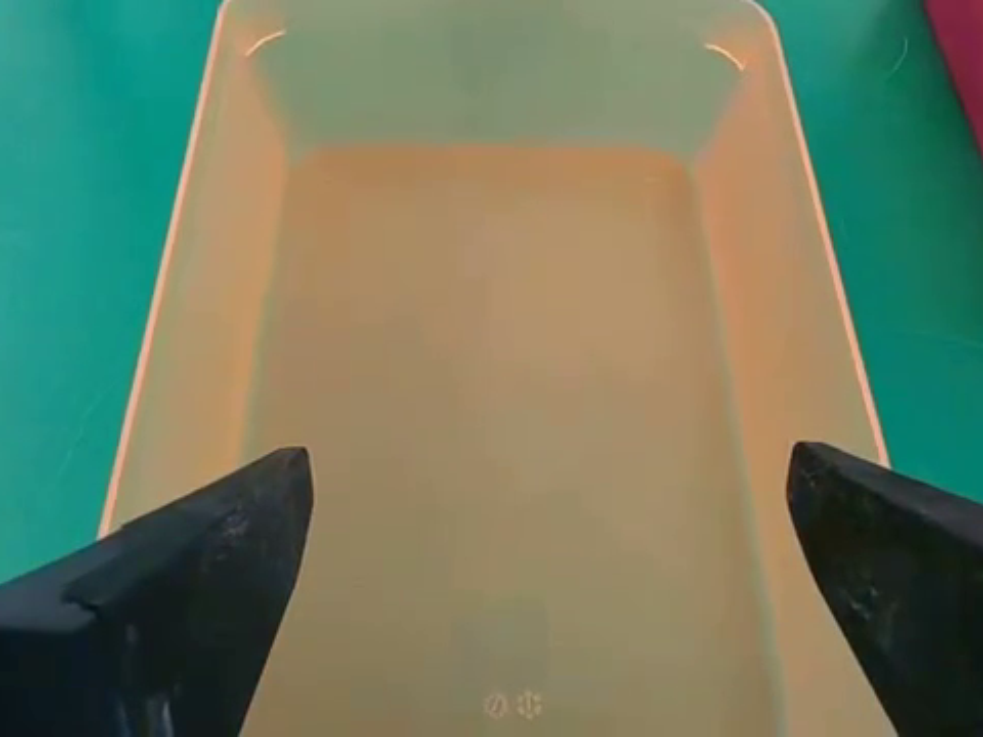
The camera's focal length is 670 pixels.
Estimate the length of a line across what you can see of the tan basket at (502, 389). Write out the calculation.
Real size: about 18.2 cm
Edges: (140, 368), (863, 368)
Size in the image = 863 - 140 = 723 px
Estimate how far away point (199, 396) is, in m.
0.197
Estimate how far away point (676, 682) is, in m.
0.200
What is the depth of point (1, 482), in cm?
22.3
